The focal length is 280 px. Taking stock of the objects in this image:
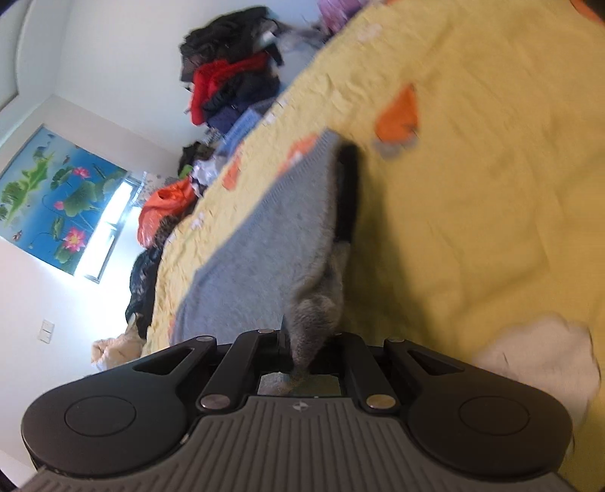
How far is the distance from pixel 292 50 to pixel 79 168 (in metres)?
2.27

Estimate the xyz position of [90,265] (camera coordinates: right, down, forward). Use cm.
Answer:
(-178.4, 10.7, 192.0)

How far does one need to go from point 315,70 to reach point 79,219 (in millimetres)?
2479

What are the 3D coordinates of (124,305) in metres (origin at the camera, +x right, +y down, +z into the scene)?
(-1.472, 0.444, 2.019)

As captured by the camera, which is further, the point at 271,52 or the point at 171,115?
the point at 171,115

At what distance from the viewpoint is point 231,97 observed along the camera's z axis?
154.0 cm

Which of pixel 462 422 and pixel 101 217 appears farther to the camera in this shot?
pixel 101 217

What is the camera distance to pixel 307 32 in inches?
57.52

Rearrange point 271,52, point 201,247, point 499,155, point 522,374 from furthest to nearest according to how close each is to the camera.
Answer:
point 271,52 > point 201,247 > point 499,155 > point 522,374

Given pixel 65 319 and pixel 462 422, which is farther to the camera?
pixel 65 319

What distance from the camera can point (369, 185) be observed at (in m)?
0.23

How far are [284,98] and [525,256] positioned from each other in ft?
2.13

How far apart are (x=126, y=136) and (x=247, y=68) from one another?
1938 millimetres

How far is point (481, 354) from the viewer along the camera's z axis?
105 millimetres

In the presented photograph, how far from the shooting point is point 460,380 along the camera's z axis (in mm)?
61

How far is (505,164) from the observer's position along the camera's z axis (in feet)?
0.41

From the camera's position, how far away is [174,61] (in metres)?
1.92

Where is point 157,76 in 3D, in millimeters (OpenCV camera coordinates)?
(-1354, -1689, 2041)

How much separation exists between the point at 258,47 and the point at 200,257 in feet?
5.45

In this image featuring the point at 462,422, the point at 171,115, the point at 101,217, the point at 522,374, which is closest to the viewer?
the point at 462,422

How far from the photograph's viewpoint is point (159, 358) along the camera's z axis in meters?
0.07

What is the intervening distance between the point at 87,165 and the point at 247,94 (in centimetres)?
192.0

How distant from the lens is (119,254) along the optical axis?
2.15 metres
